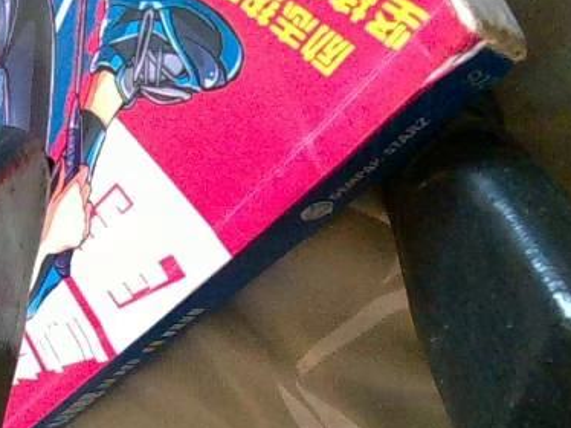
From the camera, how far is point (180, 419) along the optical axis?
0.147m

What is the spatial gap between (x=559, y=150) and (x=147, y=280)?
2.79 inches

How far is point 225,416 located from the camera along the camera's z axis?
0.141 metres

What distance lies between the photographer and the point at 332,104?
77 millimetres

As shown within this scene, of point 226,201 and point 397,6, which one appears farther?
point 226,201

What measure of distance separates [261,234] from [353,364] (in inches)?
1.60

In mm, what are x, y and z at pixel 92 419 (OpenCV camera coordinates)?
(-54, 57, 161)

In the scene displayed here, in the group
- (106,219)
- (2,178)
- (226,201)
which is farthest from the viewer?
(106,219)

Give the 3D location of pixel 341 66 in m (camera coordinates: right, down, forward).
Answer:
(0.007, -0.018, 0.076)

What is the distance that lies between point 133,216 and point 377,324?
4.9 cm

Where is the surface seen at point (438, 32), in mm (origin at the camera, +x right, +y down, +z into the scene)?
(16, -20, 69)

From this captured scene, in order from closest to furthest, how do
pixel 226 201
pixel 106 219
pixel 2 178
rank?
pixel 2 178
pixel 226 201
pixel 106 219

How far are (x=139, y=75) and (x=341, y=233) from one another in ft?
0.148

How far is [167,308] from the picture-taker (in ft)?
0.360

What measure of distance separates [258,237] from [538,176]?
1.52 inches

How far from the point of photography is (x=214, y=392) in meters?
0.137

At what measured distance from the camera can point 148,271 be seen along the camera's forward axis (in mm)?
111

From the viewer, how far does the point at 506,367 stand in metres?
0.066

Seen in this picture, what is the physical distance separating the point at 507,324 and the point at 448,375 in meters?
0.017

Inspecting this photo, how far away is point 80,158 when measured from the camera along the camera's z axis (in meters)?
0.124

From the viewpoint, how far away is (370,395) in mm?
123

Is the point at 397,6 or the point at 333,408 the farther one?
the point at 333,408
